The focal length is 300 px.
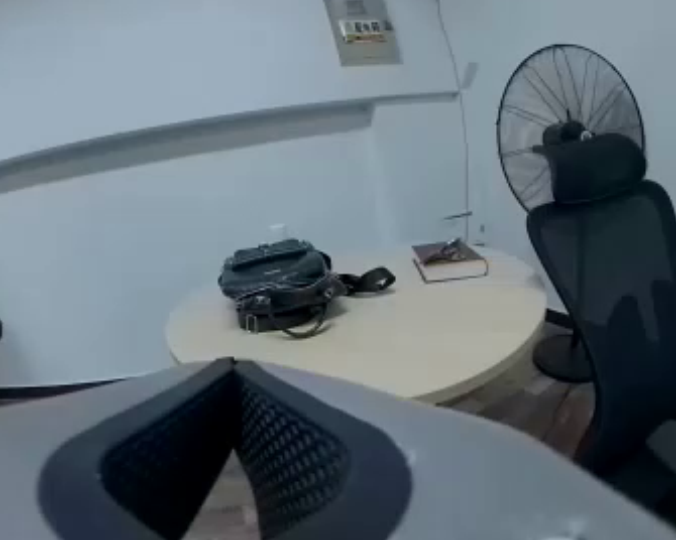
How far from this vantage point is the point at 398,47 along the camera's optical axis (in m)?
1.645

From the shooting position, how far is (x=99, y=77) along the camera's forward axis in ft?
3.230

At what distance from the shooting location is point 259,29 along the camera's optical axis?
1280 millimetres

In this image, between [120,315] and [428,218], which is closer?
[120,315]

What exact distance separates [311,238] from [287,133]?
61.0 cm

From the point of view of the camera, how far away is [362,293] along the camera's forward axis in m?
0.800

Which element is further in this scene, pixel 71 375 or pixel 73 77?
pixel 71 375

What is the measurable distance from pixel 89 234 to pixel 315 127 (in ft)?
4.593

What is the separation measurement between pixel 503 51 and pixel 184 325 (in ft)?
6.857

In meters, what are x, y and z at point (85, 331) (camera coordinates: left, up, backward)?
(1.346, -0.409, -1.319)

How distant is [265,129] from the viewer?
1.512 metres

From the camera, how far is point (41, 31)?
75.8cm

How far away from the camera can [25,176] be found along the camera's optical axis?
98.9 centimetres

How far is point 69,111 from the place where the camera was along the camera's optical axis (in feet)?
3.143

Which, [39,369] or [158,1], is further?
[39,369]

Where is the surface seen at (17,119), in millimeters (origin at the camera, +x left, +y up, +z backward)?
(1544, 710, -832)

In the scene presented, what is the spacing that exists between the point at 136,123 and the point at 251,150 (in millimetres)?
625
